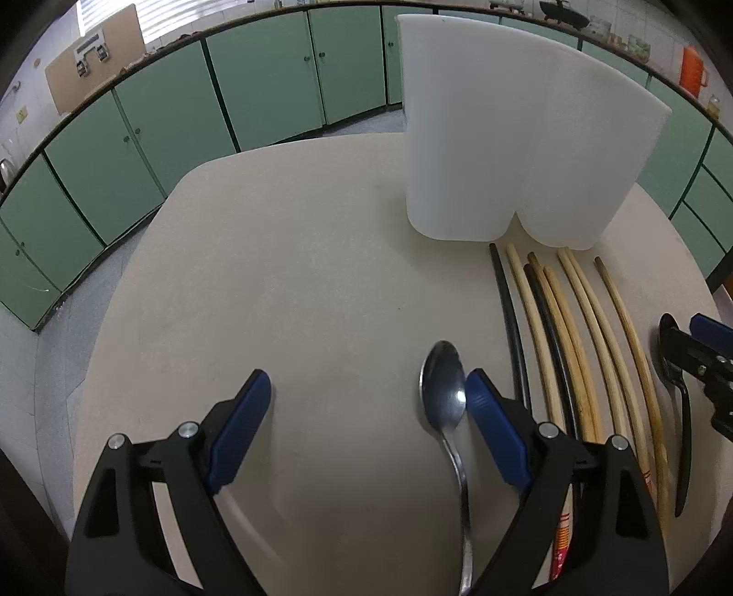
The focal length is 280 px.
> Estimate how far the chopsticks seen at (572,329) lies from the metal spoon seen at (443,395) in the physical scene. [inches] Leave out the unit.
3.2
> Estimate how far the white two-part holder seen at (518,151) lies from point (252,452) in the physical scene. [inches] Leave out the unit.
7.0
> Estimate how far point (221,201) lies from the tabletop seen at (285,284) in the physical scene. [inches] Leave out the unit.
4.7
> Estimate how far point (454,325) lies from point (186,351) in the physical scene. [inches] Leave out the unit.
5.7
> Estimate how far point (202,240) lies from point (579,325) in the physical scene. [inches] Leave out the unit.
9.9
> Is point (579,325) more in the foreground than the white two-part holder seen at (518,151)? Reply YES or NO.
NO
